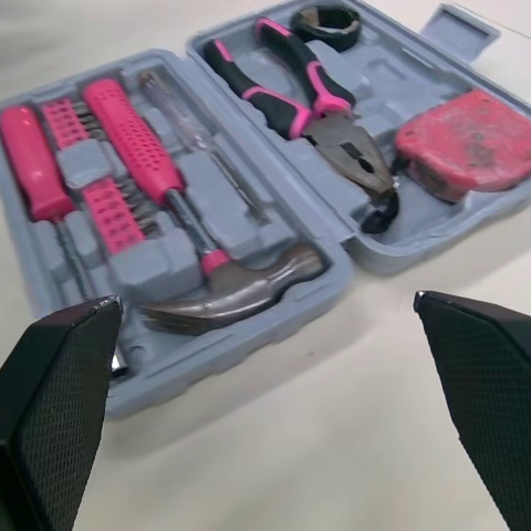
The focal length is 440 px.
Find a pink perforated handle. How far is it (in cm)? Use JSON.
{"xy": [139, 148], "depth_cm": 22.6}
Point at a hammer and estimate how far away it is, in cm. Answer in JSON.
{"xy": [242, 292], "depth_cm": 18.1}
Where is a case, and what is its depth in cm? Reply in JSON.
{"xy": [399, 72], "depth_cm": 25.9}
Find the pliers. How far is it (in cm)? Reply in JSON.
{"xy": [343, 143], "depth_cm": 22.5}
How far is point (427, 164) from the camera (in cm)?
20.9
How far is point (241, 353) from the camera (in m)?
0.17
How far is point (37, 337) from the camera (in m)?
0.07
